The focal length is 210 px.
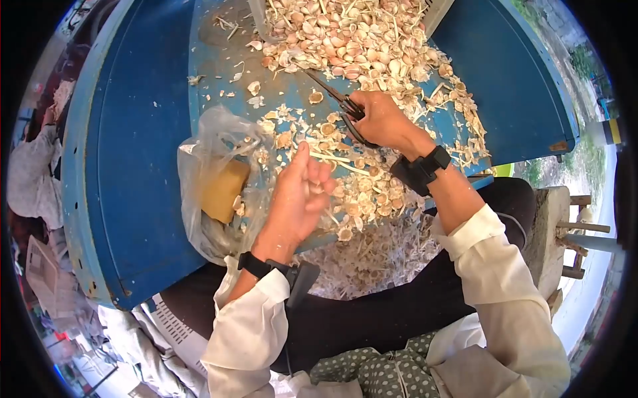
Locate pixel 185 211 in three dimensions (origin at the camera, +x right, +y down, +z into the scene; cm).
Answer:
(-17.3, 1.6, 22.3)

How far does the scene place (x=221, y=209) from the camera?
0.290 metres

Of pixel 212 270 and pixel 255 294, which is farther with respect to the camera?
pixel 212 270

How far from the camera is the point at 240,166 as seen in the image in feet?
1.015

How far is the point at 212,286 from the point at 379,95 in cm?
34.4

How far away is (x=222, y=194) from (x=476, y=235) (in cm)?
35.5

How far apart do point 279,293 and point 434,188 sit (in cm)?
23.7

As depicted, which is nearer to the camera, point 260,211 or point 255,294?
point 255,294

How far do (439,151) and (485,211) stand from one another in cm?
9.3

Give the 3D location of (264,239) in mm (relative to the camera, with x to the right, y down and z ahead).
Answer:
(-66, 49, 236)

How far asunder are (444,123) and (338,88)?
0.745 feet

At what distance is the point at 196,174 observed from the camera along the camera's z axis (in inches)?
9.50

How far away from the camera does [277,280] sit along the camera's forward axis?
9.00 inches

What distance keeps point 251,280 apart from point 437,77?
522 millimetres

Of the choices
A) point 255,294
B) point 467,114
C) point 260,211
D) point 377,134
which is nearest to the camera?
point 255,294

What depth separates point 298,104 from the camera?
0.336 m

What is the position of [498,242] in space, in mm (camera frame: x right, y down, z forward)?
(219, 54, 173)

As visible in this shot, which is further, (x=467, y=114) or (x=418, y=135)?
(x=467, y=114)

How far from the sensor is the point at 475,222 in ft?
0.592

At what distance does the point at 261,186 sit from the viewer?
0.322 metres

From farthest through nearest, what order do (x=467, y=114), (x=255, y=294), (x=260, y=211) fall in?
(x=467, y=114) > (x=260, y=211) > (x=255, y=294)

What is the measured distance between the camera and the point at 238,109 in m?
0.336

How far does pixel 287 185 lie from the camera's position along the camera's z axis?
0.238m
